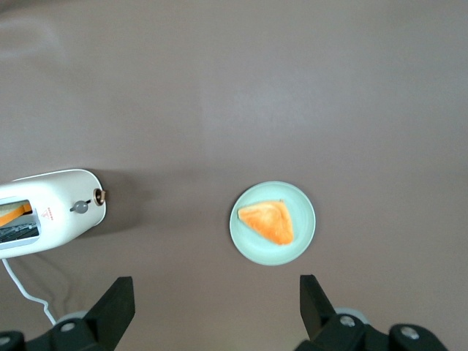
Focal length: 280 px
<question>Which has the narrower real-world width, the green plate at (262, 251) or the triangular orange pastry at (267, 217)?</question>
<answer>The triangular orange pastry</answer>
<question>Along the camera's axes, how far is it from the triangular orange pastry at (267, 217) to the green plate at (262, 251) in each of left/right, up/down and forward/back?</question>
<answer>Left: 0.8 centimetres, then down: 8.8 centimetres, then forward: 4.0 centimetres</answer>
